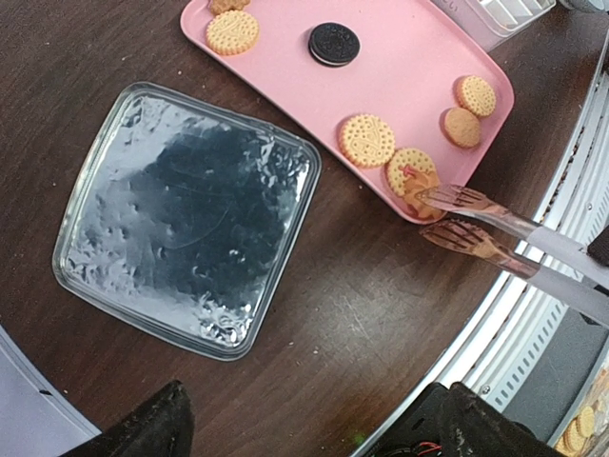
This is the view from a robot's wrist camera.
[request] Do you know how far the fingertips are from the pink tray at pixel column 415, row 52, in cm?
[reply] Roughly 32 centimeters.
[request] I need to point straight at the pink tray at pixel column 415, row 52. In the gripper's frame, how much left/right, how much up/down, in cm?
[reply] In the tool frame, pointing the fingers straight at the pink tray at pixel column 415, row 52 calls for a shift of 10 centimeters right and 14 centimeters up.
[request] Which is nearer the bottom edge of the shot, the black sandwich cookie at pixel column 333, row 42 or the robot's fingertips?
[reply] The robot's fingertips are closer to the bottom edge than the black sandwich cookie at pixel column 333, row 42.
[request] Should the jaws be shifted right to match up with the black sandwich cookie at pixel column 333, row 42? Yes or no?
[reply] Yes
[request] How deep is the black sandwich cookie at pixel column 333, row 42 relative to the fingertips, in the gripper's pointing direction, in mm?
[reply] The black sandwich cookie at pixel column 333, row 42 is 236 millimeters ahead.
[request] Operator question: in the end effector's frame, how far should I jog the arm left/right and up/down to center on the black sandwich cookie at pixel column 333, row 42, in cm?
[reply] The alignment correction needed for the black sandwich cookie at pixel column 333, row 42 in gripper coordinates is 1 centimeter right and 14 centimeters up.
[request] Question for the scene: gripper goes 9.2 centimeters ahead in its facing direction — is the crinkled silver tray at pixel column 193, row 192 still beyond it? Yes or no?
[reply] Yes
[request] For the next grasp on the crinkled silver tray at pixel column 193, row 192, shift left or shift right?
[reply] That's left.
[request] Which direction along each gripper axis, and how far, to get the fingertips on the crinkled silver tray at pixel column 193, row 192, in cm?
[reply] Measured from the fingertips in the end effector's frame, the crinkled silver tray at pixel column 193, row 192 lies 10 centimeters left, 2 centimeters up and 17 centimeters forward.
